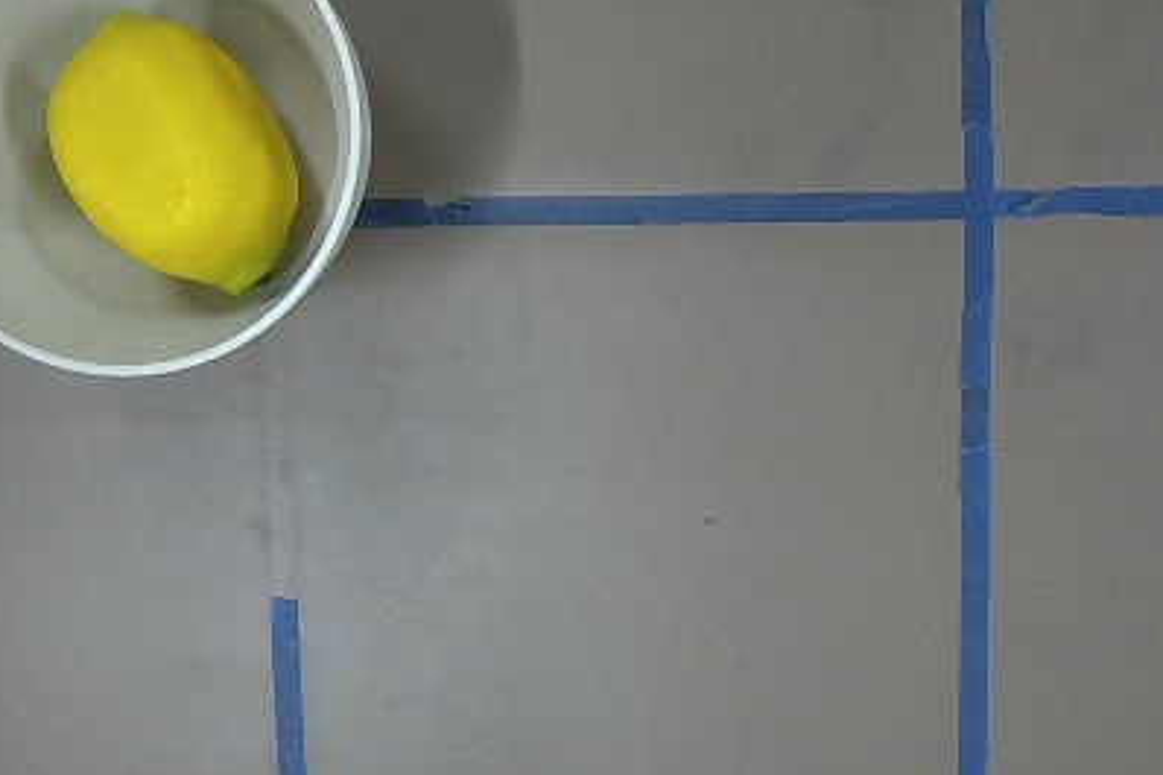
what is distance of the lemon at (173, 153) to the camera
About 0.412 metres.
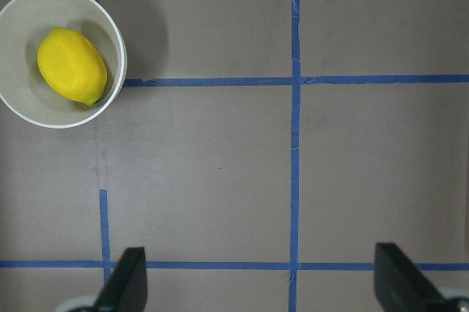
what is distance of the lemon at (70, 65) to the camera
About 0.410 metres.
